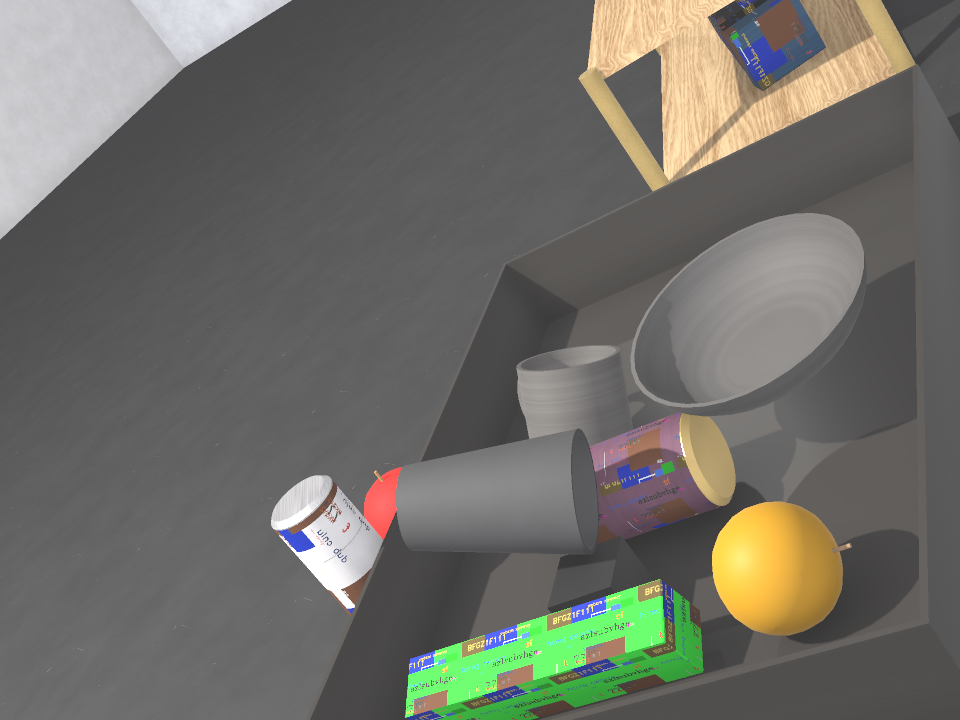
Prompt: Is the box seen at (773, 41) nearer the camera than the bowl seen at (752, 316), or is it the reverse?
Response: the bowl

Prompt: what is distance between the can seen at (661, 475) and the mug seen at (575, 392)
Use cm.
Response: 11.1 cm

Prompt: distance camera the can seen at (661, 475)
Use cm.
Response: 87.5 cm

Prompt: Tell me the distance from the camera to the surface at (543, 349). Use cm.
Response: 125.9 cm

